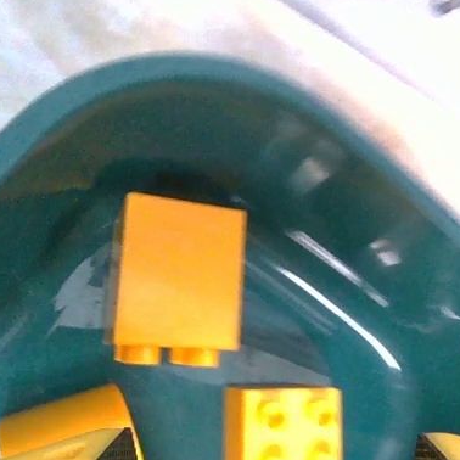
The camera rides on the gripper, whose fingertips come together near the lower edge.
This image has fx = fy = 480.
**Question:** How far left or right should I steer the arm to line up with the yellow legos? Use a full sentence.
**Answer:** Laterally, the yellow legos lies away from the gripper tips by 0.026 meters to the left.

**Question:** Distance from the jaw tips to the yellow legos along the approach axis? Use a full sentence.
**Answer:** The approach depth from the fingertips to the yellow legos is about 0.043 meters.

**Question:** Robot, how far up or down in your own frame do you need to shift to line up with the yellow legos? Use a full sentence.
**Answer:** To line the gripper up with the yellow legos in its own frame, it must move 0.016 meters up.

